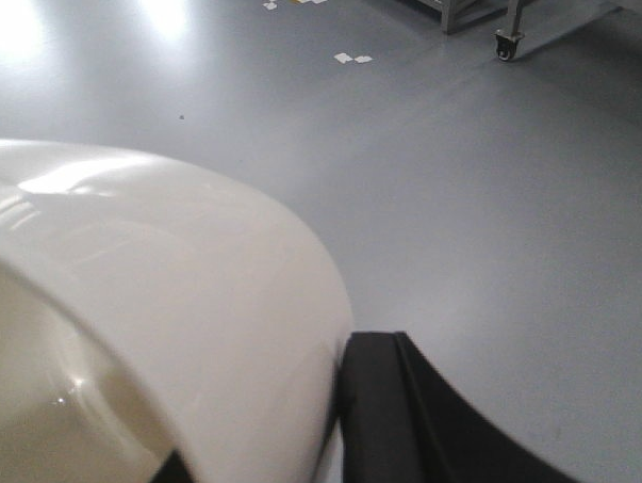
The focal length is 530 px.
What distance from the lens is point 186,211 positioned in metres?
0.125

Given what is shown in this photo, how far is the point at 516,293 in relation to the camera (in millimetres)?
1241

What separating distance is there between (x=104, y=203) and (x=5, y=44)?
2.690 m

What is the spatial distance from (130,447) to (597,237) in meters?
1.382

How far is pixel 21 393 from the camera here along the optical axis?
173 mm

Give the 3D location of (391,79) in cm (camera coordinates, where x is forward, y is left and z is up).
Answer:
(188.2, -25.3, 58.6)

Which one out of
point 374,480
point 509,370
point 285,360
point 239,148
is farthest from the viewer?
point 239,148

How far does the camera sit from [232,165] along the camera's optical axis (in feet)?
5.347

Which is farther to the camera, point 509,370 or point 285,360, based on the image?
point 509,370

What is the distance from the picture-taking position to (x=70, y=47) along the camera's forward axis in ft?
7.268

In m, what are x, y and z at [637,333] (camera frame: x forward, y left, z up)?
(1.153, -0.685, -0.198)

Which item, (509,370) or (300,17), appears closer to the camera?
(509,370)

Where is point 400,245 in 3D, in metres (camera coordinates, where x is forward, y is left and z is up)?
(1.366, -0.207, -0.011)

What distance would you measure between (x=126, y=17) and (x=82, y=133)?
2.837 feet

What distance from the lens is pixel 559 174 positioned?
149.0cm

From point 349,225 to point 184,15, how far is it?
4.926 feet

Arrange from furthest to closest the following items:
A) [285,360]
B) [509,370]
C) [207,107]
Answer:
[207,107]
[509,370]
[285,360]

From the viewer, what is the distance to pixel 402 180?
152.9 centimetres

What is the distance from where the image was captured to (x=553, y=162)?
1525 mm

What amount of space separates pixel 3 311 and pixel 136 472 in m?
0.068

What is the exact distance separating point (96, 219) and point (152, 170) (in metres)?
0.036

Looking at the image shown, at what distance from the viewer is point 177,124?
179.5 cm

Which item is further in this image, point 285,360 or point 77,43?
point 77,43
